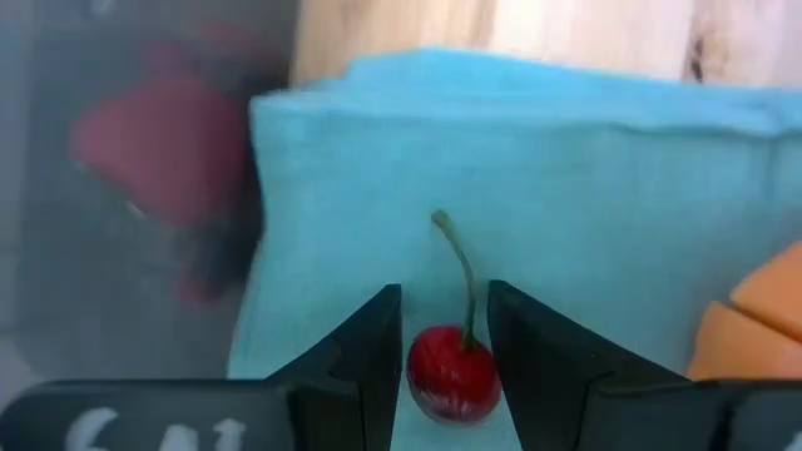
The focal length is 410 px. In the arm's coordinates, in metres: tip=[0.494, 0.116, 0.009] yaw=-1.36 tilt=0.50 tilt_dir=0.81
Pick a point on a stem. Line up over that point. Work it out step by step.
Stem: at (463, 271)
Where the gripper would land: (442, 300)
Error right in the picture ≈ 0.007 m
Error up in the picture ≈ 0.009 m
Picture right, in the arm's axes = (cos(yaw), sin(yaw)) = (cos(-1.36), sin(-1.36)) = (0.209, -0.978)
Picture up, in the arm's axes = (-sin(yaw), cos(yaw)) = (0.978, 0.209)
Move = error right * picture right + error up * picture up = 0.007 * (0.209, -0.978) + 0.009 * (0.978, 0.209) = (0.010, -0.005) m
New position = tip + move = (0.494, 0.116) + (0.010, -0.005) = (0.504, 0.111) m
Length of the move = sqrt(0.010^2 + (-0.005)^2) = 0.011 m
Lined up before the move (within 0.02 m)? 0.011 < 0.02, so yes
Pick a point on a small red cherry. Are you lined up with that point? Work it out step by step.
Small red cherry: at (454, 368)
Where the gripper would land: (442, 300)
Error right in the picture ≈ 0.006 m
Error up in the picture ≈ -0.015 m
Picture right, in the arm's axes = (cos(yaw), sin(yaw)) = (cos(-1.36), sin(-1.36)) = (0.209, -0.978)
Picture up, in the arm's axes = (-sin(yaw), cos(yaw)) = (0.978, 0.209)
Move = error right * picture right + error up * picture up = 0.006 * (0.209, -0.978) + (-0.015) * (0.978, 0.209) = (-0.013, -0.009) m
New position = tip + move = (0.494, 0.116) + (-0.013, -0.009) = (0.481, 0.107) m
Length of the move = sqrt((-0.013)^2 + (-0.009)^2) = 0.016 m
Lined up (within 0.02 m)? 0.016 < 0.02, so yes
